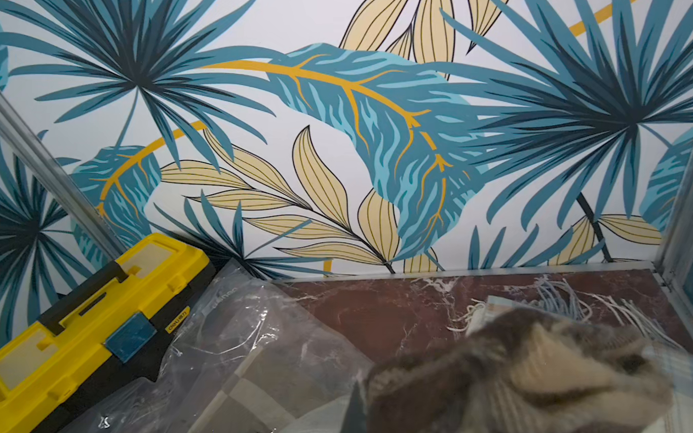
The spot at x=165, y=355 has a depth from the camera of 70.4 centimeters.
From the lens, the spot at x=164, y=39 is about 56.8 centimeters away.
Along the camera's viewing axis, the spot at x=554, y=153 is 54.4 centimeters out.
